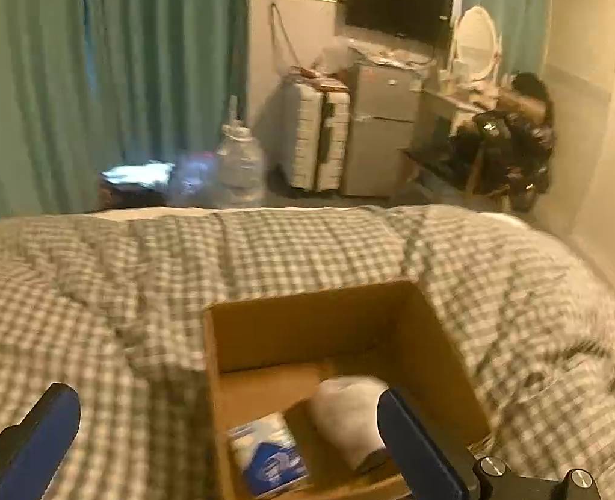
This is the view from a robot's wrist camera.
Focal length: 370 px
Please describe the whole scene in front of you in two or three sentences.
You are looking across a bed with a checked cover, where a brown box holds a blue-and-white packet and a rounded whitish item. Behind the bed are green curtains, a large clear plastic bottle, a pale suitcase and a small grey fridge. On the right, a dressing table with a mirror stands near a chair piled with dark things.
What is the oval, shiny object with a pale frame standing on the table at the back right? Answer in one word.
Mirror
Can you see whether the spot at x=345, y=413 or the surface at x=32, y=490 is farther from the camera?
the spot at x=345, y=413
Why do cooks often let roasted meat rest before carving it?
So it keeps more juice
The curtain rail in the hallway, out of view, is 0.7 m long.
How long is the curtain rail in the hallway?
0.7 m
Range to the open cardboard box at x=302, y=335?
0.380 m
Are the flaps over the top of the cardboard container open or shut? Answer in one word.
Open
